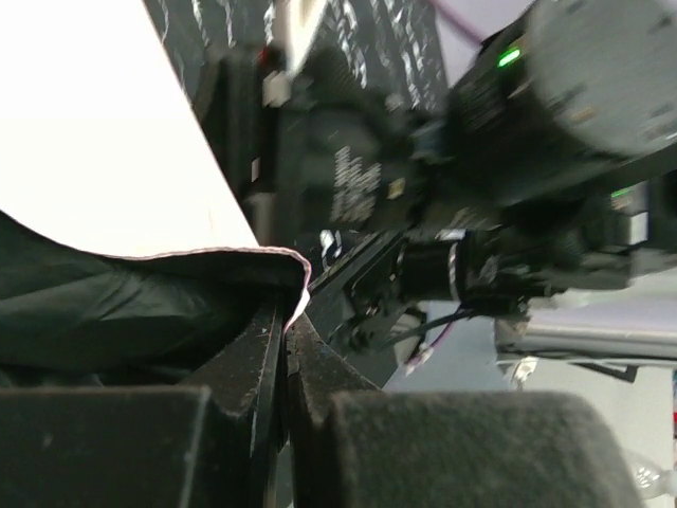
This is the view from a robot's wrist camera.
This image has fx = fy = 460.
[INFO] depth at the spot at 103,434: 30mm.
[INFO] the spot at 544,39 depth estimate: 128mm.
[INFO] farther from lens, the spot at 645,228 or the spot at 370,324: The spot at 370,324.
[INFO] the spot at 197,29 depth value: 276mm.
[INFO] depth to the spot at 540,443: 33mm.
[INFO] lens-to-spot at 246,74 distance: 158mm.
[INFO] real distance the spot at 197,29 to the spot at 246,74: 151mm.
